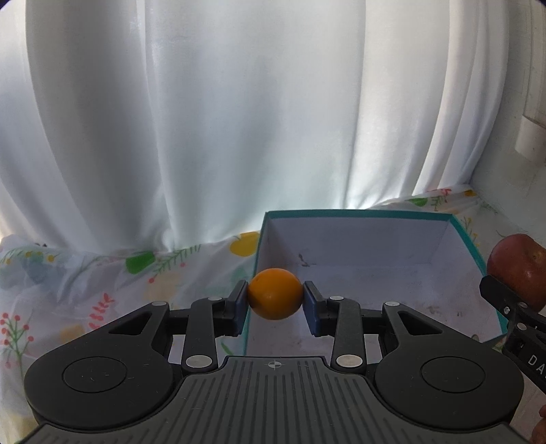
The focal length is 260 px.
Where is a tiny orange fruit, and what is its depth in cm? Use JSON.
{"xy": [275, 292], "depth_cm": 12.9}
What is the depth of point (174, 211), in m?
0.371
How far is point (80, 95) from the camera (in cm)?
21.7
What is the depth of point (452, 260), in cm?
31.2
